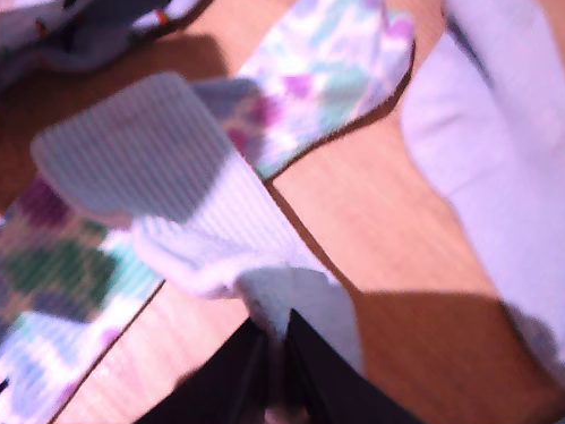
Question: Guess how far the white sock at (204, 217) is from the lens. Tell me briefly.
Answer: Close to 7.5 in.

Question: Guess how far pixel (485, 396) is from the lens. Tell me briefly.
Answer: Close to 9.2 in.

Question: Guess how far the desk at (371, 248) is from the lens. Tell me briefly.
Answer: Close to 9.6 in.

